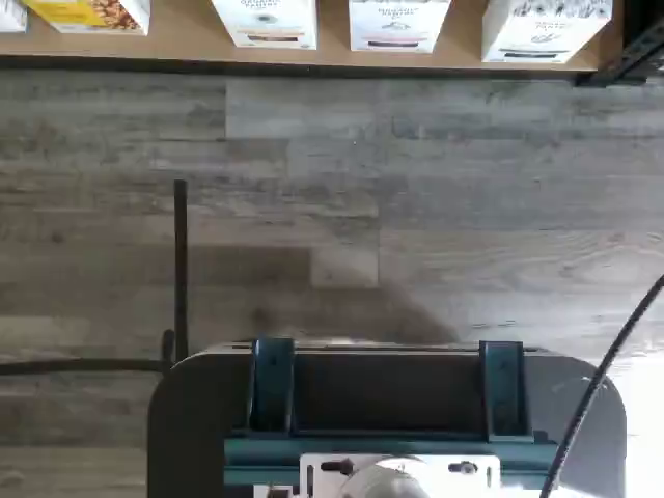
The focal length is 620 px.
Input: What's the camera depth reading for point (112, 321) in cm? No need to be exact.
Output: Maybe 101 centimeters.
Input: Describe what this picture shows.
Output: A downward view shows a dark rounded device with teal and silver parts above a wood-look plank floor, with a shelf of boxes along the top edge and black bars or cables at the sides.
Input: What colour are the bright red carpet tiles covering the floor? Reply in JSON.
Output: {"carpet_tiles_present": false, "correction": "The floor is not red carpet; it is covered in greyish-brown wood-look planks."}
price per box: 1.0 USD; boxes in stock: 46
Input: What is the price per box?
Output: 1.0 USD
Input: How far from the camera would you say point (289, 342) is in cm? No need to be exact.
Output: Around 62 centimeters.
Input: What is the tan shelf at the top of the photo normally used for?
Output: It is used for holding and displaying items such as boxed goods.
